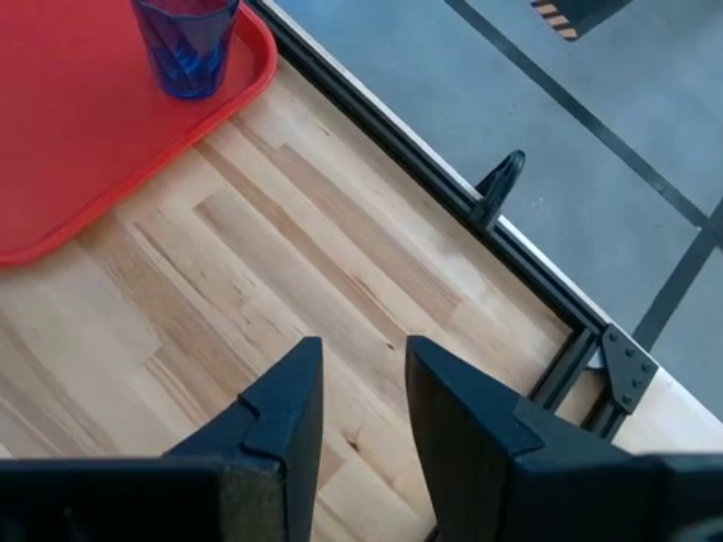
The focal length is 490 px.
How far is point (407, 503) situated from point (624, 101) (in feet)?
6.454

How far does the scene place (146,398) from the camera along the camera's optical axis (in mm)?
367

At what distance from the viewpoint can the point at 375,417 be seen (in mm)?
413

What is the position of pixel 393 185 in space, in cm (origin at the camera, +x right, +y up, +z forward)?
(3.1, 8.5, 49.0)

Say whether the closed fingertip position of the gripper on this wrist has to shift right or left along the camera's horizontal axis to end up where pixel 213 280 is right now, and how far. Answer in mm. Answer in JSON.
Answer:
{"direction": "left", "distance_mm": 129}

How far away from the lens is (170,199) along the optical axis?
1.383 feet

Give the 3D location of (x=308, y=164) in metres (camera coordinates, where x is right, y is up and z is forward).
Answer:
(-0.052, 0.103, 0.471)

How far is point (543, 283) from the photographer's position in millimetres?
485

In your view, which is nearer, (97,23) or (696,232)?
(97,23)

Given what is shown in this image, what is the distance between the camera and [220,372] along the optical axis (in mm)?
389

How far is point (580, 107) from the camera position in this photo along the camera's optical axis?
1.835 metres

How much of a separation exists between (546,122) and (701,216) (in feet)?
2.138

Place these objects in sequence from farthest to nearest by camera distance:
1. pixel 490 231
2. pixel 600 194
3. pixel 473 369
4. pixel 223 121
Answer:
pixel 600 194 > pixel 490 231 > pixel 223 121 > pixel 473 369

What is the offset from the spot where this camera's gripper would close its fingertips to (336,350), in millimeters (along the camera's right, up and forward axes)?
(-24, -50, 313)

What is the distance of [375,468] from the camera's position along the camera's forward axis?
1.312 ft

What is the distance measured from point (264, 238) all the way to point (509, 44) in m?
1.743

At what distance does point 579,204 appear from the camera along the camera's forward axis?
5.537ft

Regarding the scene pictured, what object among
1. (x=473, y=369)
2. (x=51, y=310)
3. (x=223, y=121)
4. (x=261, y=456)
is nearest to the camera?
(x=261, y=456)

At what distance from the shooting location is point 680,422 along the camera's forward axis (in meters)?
0.488

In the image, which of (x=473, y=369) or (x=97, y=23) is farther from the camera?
(x=97, y=23)

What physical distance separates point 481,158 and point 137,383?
57.48 inches

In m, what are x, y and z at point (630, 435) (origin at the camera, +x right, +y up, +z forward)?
(0.247, -0.152, 0.467)

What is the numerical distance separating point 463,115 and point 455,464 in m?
1.719

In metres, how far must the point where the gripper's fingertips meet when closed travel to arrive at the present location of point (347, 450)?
0.316

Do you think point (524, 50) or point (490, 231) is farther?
point (524, 50)

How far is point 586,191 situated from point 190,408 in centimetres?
165.4

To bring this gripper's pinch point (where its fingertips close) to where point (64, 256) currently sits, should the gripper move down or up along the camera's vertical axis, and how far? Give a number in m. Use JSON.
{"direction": "up", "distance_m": 0.031}
